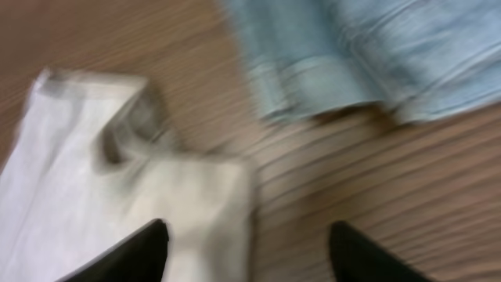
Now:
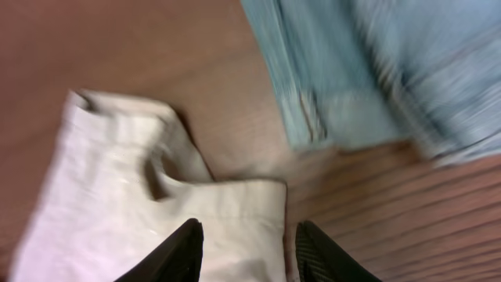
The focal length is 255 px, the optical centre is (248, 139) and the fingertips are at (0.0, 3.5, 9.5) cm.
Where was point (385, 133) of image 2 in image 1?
[351, 97]
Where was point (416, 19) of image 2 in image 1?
out of view
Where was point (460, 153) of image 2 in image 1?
[420, 98]
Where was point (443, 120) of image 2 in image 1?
[400, 66]
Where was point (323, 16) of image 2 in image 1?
out of view
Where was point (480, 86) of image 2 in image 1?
[432, 30]
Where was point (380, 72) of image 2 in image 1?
[340, 32]
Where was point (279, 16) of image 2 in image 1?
out of view
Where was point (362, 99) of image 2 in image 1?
[326, 64]
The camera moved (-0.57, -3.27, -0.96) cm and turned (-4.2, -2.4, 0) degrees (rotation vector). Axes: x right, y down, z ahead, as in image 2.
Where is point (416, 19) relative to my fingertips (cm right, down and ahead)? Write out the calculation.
Same point in image 1: out of view, so can't triangulate
Depth ≈ 11.6 cm
Right of the camera ≈ 7.8 cm
Down from the camera ≈ -5.5 cm
From the fingertips = (right, down, depth) − fingertips = (7.8, -5.5, 11.6) − (0.0, 3.5, 9.5) = (7.8, -9.0, 2.1) cm
If I closed now, would that point be between the fingertips? no
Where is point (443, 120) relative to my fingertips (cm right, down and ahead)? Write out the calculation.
Same point in image 1: (400, 66)
Lens distortion: small
Without the rotation = (400, 66) rotated by (4.2, 2.4, 0) degrees = (419, 43)
Shift in y = 43 − 120 = -77 px
Pixels from centre = 43 − 139 = -96 px
Depth = (focal length × move down − pixels from centre × move ahead) / shift = (255 × (-3.27) − (-96) × (-0.96)) / (-77) = (-833.85 − 92.16) / (-77) = -926.01 / (-77) = 12.0 cm
Right of the camera = (x − centre x) × depth / focal length = (443 − 248) × 12.0 / 255 = 9.2 cm
Down from the camera = (y − centre y) × depth / focal length = (120 − 139) × 12.0 / 255 = -0.9 cm
From the fingertips = (right, down, depth) − fingertips = (9.2, -0.9, 12.0) − (0.0, 3.5, 9.5) = (9.2, -4.4, 2.5) cm
If I closed now, would that point be between the fingertips? no
